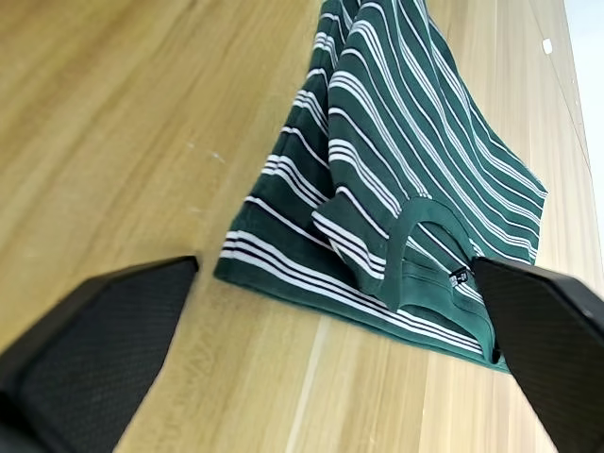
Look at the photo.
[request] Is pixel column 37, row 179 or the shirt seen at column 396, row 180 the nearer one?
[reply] pixel column 37, row 179
